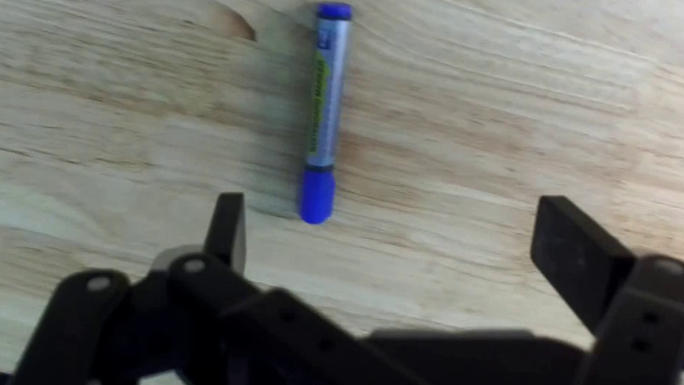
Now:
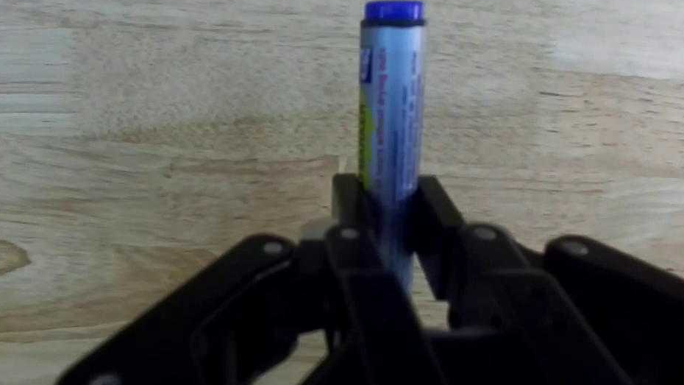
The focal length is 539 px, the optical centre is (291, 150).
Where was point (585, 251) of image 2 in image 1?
on the gripper
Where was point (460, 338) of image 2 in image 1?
on the gripper
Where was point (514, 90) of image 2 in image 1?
out of view
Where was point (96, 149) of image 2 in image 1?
out of view
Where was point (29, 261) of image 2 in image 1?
out of view
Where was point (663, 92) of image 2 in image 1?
out of view
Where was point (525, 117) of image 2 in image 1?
out of view
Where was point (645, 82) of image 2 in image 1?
out of view
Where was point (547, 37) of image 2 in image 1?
out of view
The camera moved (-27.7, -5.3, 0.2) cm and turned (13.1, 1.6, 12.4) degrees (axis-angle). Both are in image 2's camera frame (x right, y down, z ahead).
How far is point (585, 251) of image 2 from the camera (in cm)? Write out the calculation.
Match in image 1: it moves with the camera, so can't triangulate
Depth by eye ≈ 11.8 cm
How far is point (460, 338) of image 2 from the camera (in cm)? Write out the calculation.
Match in image 1: it moves with the camera, so can't triangulate
Depth by eye ≈ 9.6 cm
